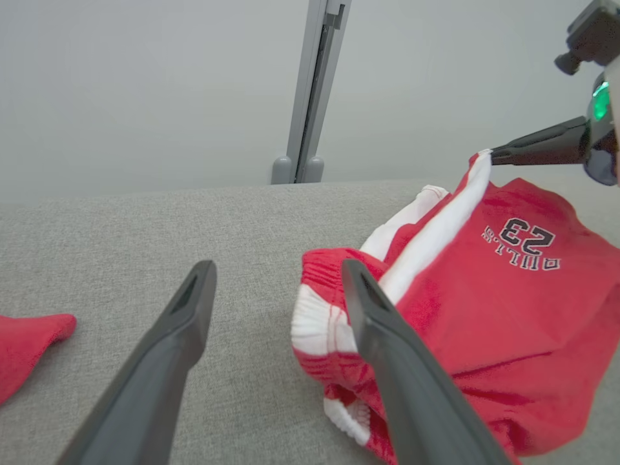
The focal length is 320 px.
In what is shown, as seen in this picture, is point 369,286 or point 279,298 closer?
point 369,286

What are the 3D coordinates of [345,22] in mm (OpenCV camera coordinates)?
(57, -336, 522)

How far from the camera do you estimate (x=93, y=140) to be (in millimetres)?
497

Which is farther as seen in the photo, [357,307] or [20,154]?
[20,154]

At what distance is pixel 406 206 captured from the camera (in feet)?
1.013

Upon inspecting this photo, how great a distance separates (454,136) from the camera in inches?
29.51

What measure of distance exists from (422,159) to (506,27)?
0.281 meters

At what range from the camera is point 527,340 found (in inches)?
6.91

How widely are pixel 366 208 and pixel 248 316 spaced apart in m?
0.171

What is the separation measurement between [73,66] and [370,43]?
0.464m

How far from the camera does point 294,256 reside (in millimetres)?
237

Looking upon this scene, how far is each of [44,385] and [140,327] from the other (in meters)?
0.050

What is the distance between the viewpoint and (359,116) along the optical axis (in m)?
0.639

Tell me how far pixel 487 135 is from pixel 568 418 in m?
0.770

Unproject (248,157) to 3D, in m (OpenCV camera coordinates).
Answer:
(-0.120, -0.145, 0.617)

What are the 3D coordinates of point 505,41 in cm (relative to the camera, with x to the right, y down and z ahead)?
(37.2, -36.6, 63.2)

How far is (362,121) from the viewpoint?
0.650 m

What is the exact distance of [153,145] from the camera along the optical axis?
21.18 inches

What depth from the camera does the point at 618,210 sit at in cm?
43.1

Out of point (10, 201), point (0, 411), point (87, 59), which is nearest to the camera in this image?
point (0, 411)

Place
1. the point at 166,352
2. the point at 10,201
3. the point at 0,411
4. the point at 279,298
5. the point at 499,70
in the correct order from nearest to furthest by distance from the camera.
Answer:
1. the point at 166,352
2. the point at 0,411
3. the point at 279,298
4. the point at 10,201
5. the point at 499,70

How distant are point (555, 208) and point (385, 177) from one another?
50.9cm

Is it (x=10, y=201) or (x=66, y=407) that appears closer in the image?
(x=66, y=407)
